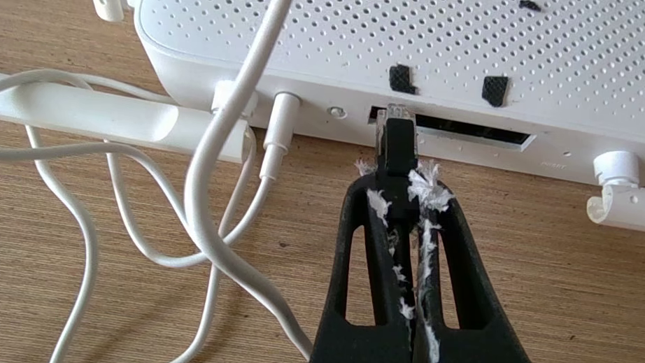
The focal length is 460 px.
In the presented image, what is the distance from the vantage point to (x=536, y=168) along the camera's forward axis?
170mm

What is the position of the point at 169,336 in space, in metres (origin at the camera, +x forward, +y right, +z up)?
(0.148, -0.049, -0.050)

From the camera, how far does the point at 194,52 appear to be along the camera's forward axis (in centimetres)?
15.0

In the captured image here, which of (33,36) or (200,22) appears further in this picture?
(33,36)

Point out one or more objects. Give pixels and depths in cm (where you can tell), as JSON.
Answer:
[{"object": "router", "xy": [441, 41], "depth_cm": 15.3}, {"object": "ethernet cable", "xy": [397, 143]}]

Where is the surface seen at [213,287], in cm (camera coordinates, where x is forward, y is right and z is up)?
(14.8, -3.5, -3.4)

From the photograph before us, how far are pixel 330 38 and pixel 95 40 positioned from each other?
0.10m

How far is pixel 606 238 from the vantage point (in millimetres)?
165

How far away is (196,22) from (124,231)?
7.5 cm

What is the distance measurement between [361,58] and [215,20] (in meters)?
0.05

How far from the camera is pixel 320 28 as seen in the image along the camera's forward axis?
0.15 metres

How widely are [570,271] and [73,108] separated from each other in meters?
0.18

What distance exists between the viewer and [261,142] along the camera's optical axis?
178mm

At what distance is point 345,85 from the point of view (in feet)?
0.48

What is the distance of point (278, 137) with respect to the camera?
0.492 feet

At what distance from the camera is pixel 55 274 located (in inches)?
6.14

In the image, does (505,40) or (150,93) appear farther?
(150,93)

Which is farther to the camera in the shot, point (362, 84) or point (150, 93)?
point (150, 93)
